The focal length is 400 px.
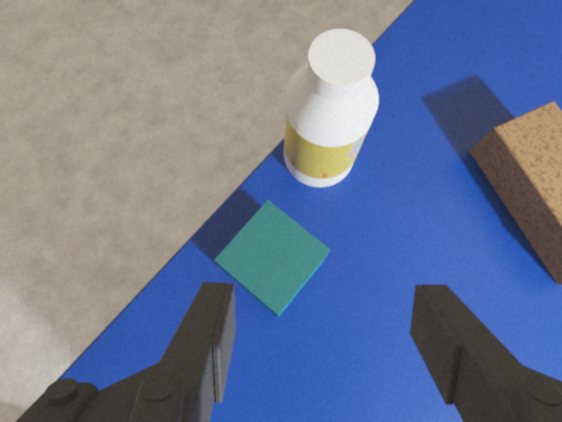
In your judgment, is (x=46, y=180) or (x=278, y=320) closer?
(x=278, y=320)

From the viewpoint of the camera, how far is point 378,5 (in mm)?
1381

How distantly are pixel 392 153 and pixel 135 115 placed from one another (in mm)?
1131

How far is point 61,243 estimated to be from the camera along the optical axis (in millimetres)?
1129

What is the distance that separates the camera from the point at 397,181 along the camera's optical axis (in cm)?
27.6

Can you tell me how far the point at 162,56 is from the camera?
131.2 centimetres

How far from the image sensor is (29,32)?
133.4 centimetres

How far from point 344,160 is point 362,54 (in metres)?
0.069

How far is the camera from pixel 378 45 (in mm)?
308

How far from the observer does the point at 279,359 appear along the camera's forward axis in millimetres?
242

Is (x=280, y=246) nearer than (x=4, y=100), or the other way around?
(x=280, y=246)

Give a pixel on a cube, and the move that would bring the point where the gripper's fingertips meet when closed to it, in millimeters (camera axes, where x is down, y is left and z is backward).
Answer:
[272, 258], offset (0, 16, -110)

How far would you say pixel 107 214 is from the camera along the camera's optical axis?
3.790 feet

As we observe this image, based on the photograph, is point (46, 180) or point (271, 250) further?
point (46, 180)

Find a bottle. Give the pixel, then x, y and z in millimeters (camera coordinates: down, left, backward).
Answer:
(329, 107), at (-50, -23, -194)

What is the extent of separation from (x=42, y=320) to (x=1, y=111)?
667 millimetres

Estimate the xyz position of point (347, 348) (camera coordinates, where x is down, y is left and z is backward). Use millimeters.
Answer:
(83, -40, -244)

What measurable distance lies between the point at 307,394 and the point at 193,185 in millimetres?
1002

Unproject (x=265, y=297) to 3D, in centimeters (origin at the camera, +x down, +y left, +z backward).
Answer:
(4.5, 0.8, -20.9)

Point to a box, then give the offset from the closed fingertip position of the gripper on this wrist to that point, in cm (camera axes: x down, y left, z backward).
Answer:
(529, 177), offset (-4.6, -13.7, -13.6)
